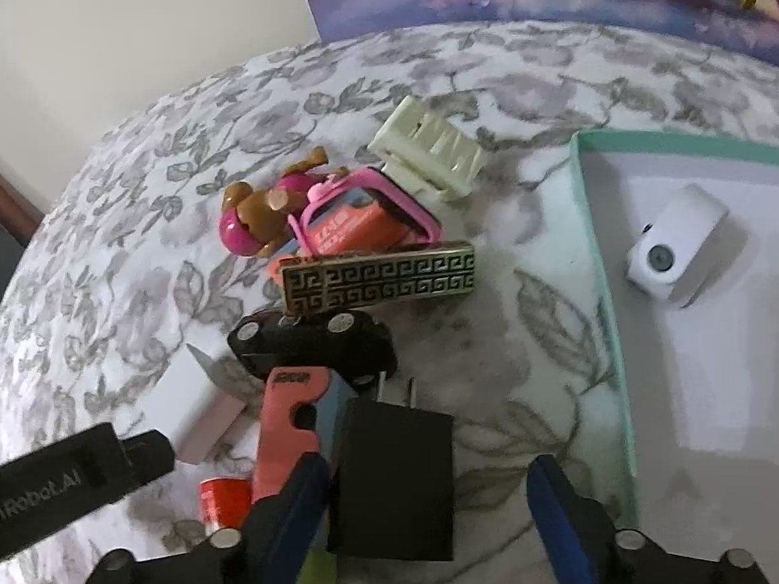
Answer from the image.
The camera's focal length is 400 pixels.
The gold-patterned rectangular bar is approximately 0.8 inches in width.
From where the picture was taken, the mint-edged white shallow tray is about 5.0 inches away.
Looking at the black toy car and the black rectangular plug adapter, what sits nearer the lens is the black rectangular plug adapter.
